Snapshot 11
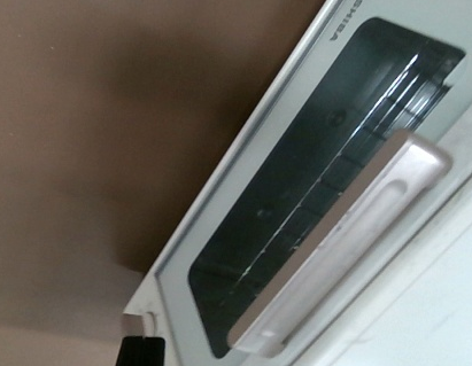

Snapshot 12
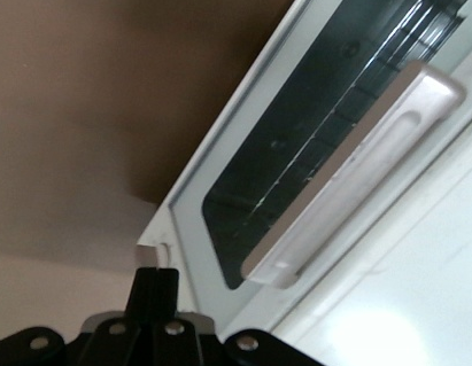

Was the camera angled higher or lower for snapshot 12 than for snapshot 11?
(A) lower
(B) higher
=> A
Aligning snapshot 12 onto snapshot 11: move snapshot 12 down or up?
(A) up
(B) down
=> B
